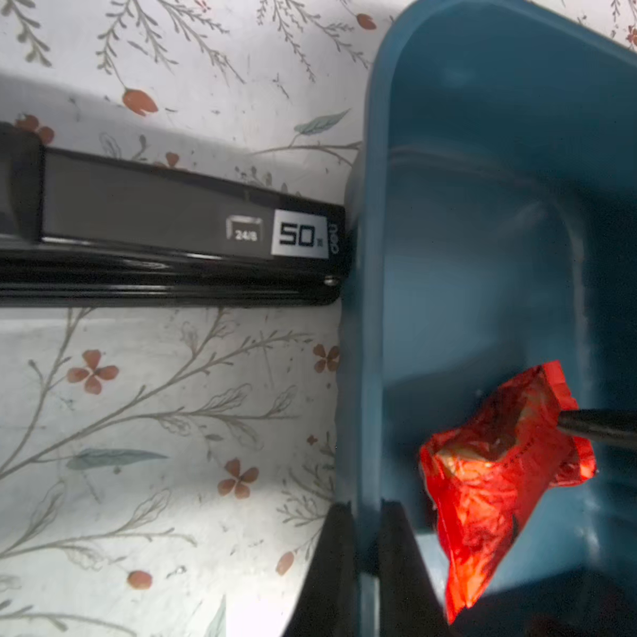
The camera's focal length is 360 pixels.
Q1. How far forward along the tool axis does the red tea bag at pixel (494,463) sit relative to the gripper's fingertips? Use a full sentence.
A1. Counting only the direction the gripper points, the red tea bag at pixel (494,463) is ahead of the jaw tips by 0.03m.

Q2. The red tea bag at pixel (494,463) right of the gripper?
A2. Yes

